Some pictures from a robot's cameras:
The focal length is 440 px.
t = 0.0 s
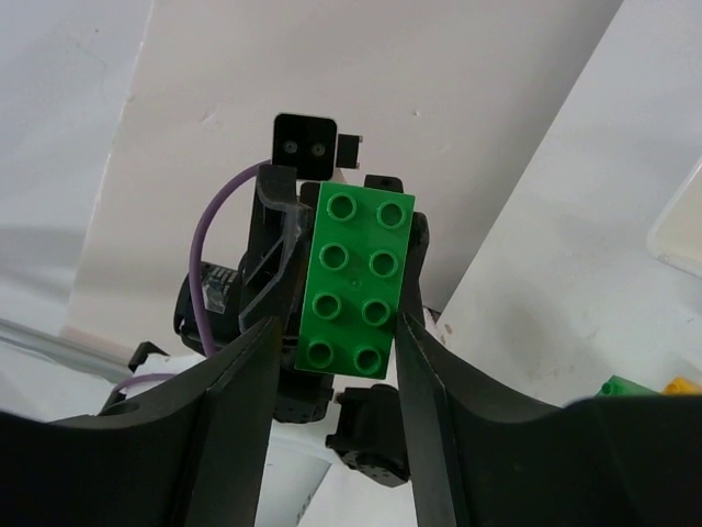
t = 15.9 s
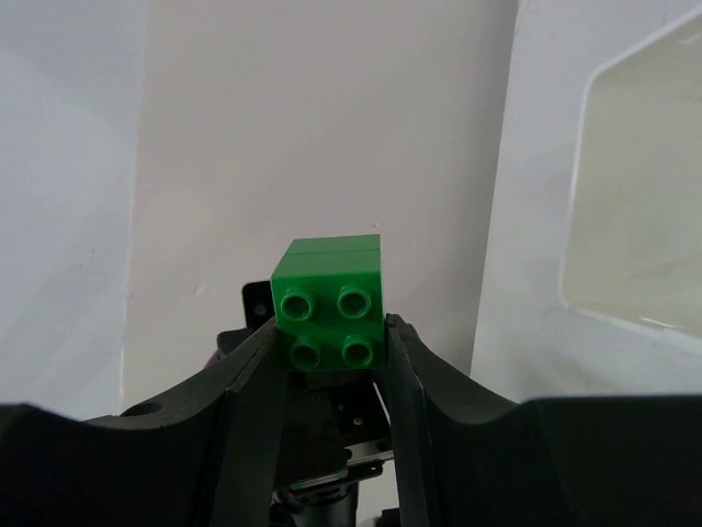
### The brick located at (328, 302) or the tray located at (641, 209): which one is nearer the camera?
the brick

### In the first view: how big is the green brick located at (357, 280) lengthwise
about 6.2 cm

